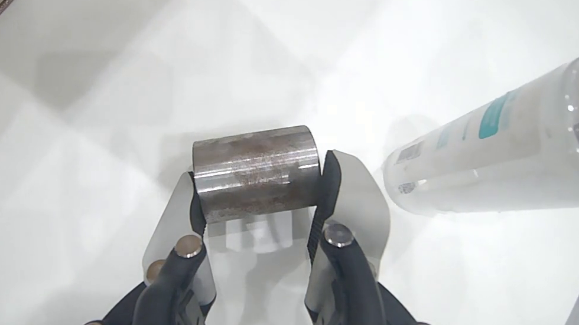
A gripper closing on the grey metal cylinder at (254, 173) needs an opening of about 3.3 centimeters.
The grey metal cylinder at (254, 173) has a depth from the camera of 10.9 centimeters.
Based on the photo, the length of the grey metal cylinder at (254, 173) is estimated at 4.8 centimeters.
